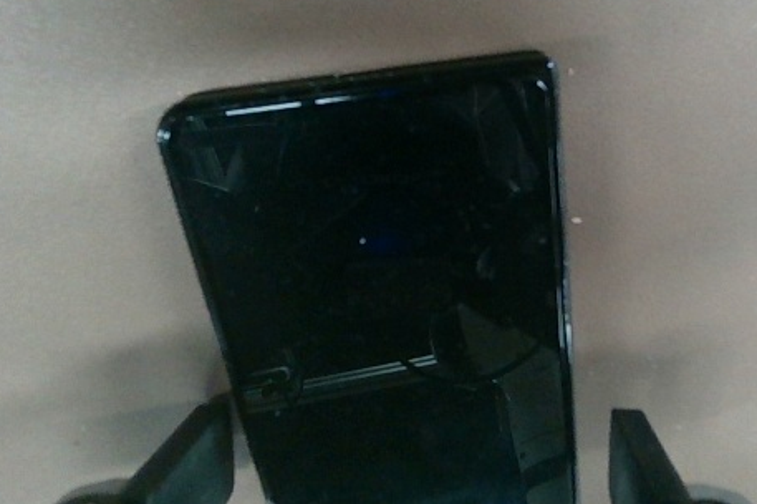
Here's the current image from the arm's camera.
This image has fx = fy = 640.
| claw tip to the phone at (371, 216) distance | 70 millimeters |
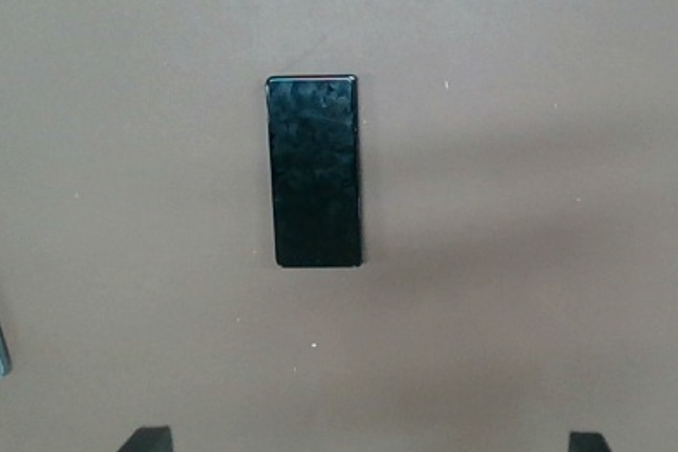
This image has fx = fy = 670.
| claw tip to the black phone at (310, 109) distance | 403 millimeters |
